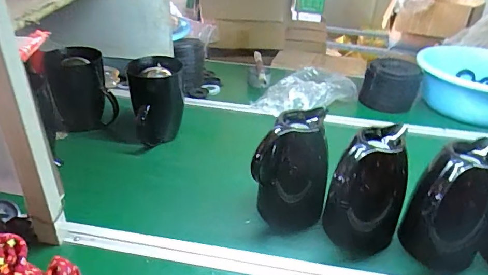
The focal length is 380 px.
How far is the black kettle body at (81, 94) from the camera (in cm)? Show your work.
Edges: (70, 46), (91, 130)
Physical size ≈ 20.9 cm
Apparent size = √((91 − 70)² + (130 − 46)²) = 87 px
Depth = focal length × physical size / apparent size = 380 × 20.9 / 87 = 91.3 cm
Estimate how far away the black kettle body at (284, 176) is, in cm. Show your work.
Edges: (288, 110), (288, 232)
Physical size ≈ 22.1 cm
Apparent size = 232 − 110 = 122 px
Depth = focal length × physical size / apparent size = 380 × 22.1 / 122 = 68.8 cm
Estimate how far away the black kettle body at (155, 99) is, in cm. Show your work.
Edges: (153, 55), (160, 144)
Physical size ≈ 21.1 cm
Apparent size = √((160 − 153)² + (144 − 55)²) = 89 px
Depth = focal length × physical size / apparent size = 380 × 21.1 / 89 = 90.1 cm
